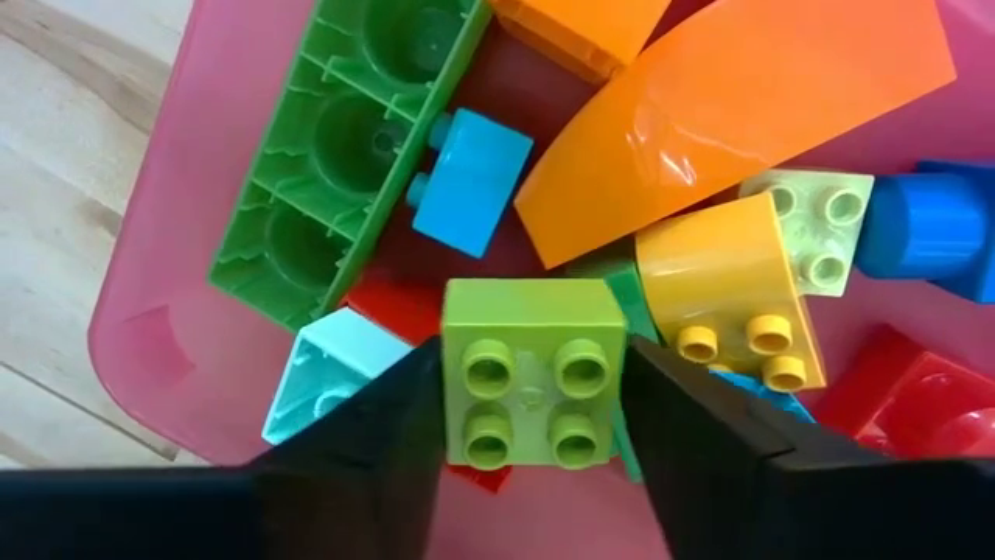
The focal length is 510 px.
Prompt: With respect to the picture, does the red block at (910, 403) head down or up to reach the yellow rounded block at (726, 305)?
Response: Up.

Prompt: To reach the light blue block at (460, 196), which vertical direction in the picture must the yellow rounded block at (726, 305) travel?
Response: Up.

Prompt: Is the light blue block at (460, 196) narrow enough for a 8.9 mm grip? (yes/no)
Response: No.

Prompt: If the light blue block at (460, 196) were picked up and set down at the yellow rounded block at (726, 305), which way would it have moved across the image: left or right?
Response: Right.

